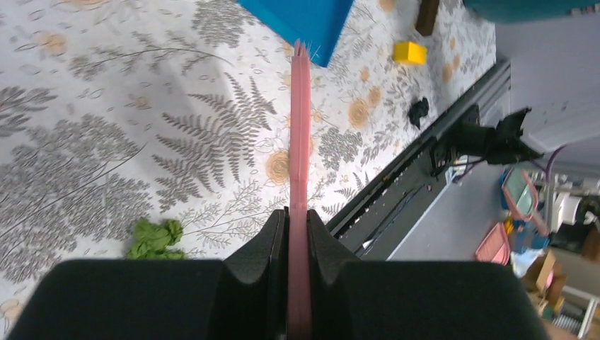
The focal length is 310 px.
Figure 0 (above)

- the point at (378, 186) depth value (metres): 0.49
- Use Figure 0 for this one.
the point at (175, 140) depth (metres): 0.28
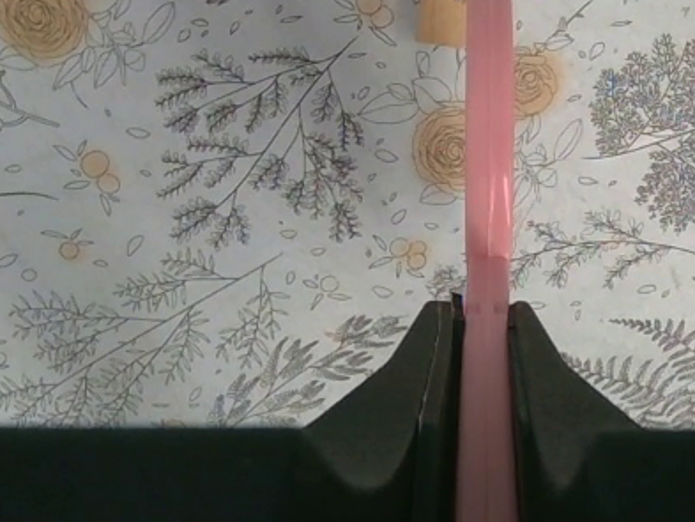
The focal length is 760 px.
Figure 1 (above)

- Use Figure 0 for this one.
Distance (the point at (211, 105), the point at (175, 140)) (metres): 0.05
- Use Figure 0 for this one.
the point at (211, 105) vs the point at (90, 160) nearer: point at (90, 160)
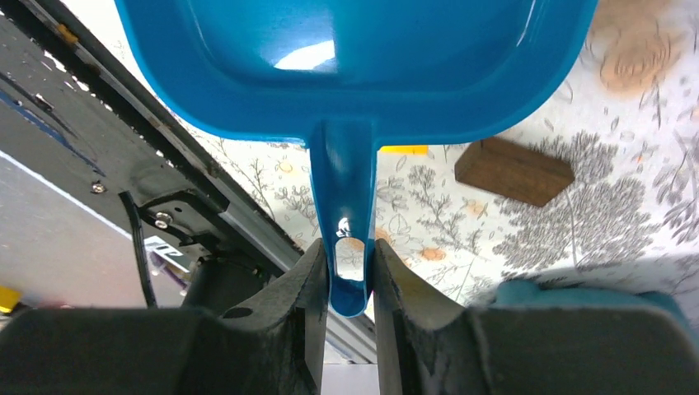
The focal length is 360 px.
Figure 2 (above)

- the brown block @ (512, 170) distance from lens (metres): 0.20
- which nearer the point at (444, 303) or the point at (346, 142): point at (444, 303)
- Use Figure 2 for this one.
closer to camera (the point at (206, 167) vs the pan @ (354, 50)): pan @ (354, 50)
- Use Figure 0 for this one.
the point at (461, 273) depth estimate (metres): 0.03
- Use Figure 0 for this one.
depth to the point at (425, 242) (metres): 0.62
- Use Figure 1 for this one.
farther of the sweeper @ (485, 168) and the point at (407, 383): sweeper @ (485, 168)
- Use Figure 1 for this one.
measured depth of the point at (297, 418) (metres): 0.38
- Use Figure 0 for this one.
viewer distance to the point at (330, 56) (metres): 0.36
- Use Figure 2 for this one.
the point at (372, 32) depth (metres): 0.11
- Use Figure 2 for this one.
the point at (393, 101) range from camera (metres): 0.11
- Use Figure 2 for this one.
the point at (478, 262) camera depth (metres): 0.30
